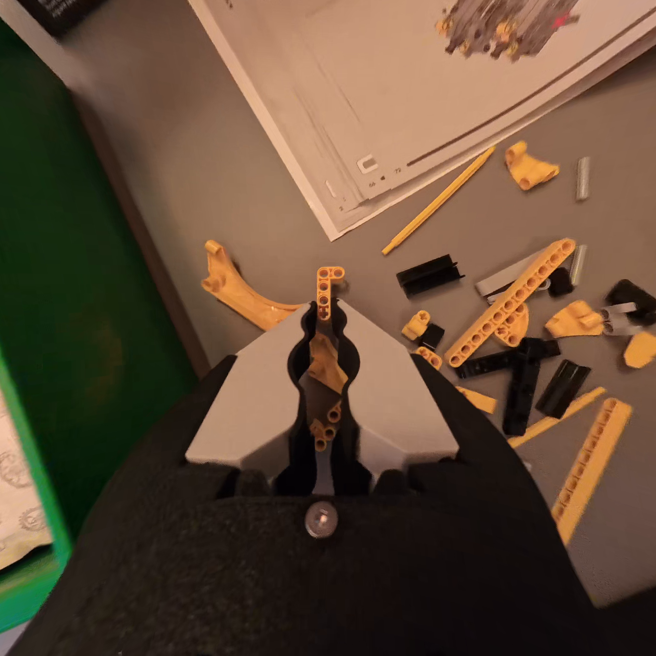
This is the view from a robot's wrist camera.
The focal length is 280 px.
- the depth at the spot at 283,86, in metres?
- Looks like 0.171 m.
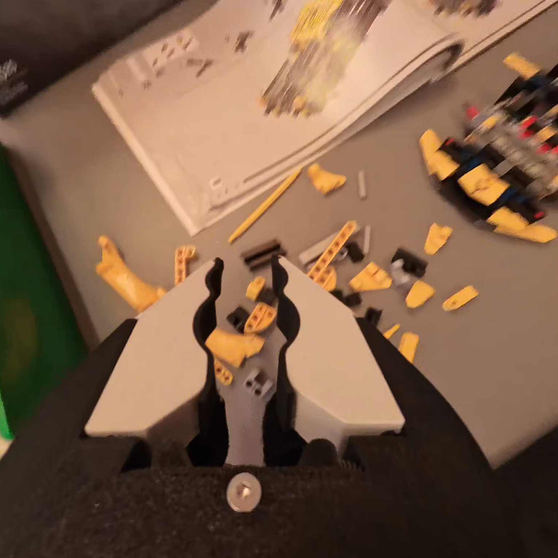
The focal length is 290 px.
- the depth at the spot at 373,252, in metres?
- Looks like 0.239 m.
